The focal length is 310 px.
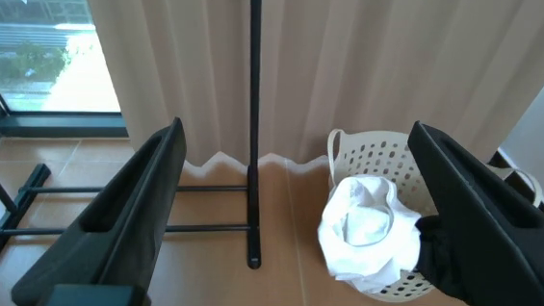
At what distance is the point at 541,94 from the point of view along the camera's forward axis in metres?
1.055

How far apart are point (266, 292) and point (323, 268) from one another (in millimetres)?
184

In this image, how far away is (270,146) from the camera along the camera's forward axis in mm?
1213

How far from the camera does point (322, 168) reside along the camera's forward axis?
1.265 metres

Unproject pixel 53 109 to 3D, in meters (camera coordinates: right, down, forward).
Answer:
(-0.907, -0.182, 1.292)

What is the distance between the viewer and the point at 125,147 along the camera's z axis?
1286mm

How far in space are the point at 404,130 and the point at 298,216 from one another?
1.694 feet

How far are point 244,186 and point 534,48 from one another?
1081 mm

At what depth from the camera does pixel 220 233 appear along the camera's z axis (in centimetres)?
101.6

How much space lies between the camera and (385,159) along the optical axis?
3.198 feet

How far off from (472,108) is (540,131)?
0.746 ft

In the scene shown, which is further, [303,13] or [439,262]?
[303,13]

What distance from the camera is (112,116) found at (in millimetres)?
1321

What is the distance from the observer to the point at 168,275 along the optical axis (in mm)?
900

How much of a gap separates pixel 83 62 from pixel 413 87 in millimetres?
1207

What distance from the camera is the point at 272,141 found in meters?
1.204

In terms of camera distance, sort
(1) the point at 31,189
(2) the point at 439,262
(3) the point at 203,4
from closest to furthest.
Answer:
(2) the point at 439,262
(3) the point at 203,4
(1) the point at 31,189

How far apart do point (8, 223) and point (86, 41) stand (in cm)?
65.7

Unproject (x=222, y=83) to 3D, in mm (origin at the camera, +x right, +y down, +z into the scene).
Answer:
(-160, -229, 1023)

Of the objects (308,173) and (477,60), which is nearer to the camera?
(477,60)

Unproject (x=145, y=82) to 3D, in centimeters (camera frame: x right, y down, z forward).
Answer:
(-39.6, -22.3, 98.1)

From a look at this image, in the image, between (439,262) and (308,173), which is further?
(308,173)

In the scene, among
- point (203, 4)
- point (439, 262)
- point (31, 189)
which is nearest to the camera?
point (439, 262)
